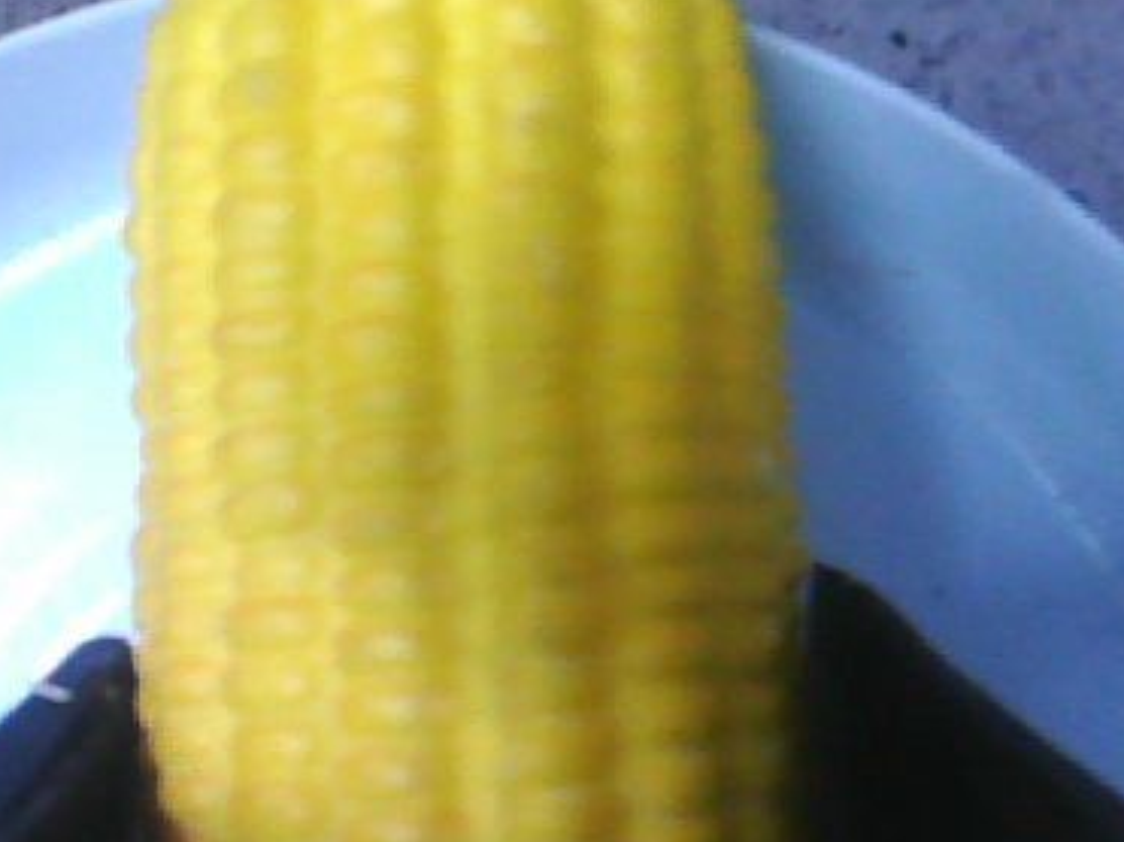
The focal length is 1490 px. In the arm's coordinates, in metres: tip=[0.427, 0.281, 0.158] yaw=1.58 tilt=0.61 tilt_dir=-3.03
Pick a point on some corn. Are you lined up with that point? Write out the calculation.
Corn: at (474, 558)
Going straight down, the gripper lands at: (498, 737)
Error right in the picture ~ 0.000 m
Error up in the picture ~ 0.012 m
Picture right, in the arm's axes = (cos(yaw), sin(yaw)) = (cos(1.58), sin(1.58)) = (-0.009, 1.000)
Picture up, in the arm's axes = (-sin(yaw), cos(yaw)) = (-1.000, -0.009)
Move = error right * picture right + error up * picture up = 0.000 * (-0.009, 1.000) + 0.012 * (-1.000, -0.009) = (-0.012, 0.000) m
Goal = tip + move = (0.427, 0.281) + (-0.012, 0.000) = (0.415, 0.281) m
Length of the move = sqrt((-0.012)**2 + 0.000**2) = 0.012 m
Lined up (within 0.02 m)? 0.012 < 0.02, so yes
